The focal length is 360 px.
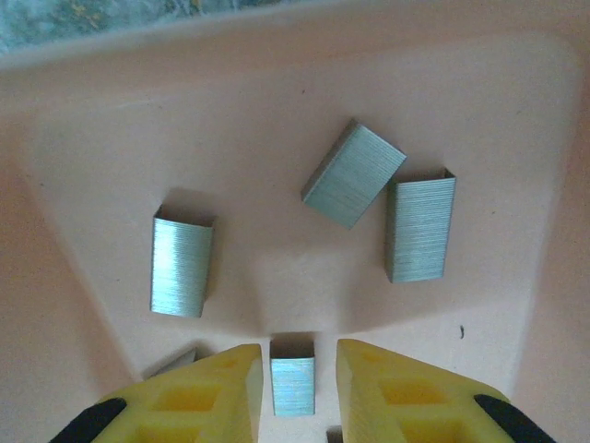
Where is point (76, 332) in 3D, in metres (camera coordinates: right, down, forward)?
(-0.052, 0.026, 0.085)

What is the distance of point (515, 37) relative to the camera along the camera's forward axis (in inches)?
2.48

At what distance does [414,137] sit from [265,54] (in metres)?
0.033

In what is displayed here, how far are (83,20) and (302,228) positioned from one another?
57mm

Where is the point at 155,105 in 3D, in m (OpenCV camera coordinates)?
(-0.027, -0.022, 0.068)

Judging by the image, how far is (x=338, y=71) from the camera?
66 millimetres

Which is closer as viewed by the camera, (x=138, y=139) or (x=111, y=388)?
(x=138, y=139)

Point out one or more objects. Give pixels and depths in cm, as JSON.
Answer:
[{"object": "salmon tray", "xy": [277, 82], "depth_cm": 6.7}, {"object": "short strip", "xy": [291, 387], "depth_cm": 10.4}]

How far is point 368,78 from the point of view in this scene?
0.219ft

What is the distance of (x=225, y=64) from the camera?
65 mm

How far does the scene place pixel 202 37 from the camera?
0.064 meters

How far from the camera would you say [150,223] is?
0.080 metres

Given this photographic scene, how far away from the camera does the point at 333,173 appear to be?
0.071 metres

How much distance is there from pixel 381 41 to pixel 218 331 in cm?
7.9

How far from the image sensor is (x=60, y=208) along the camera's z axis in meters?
0.078

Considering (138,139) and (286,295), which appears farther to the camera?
(286,295)
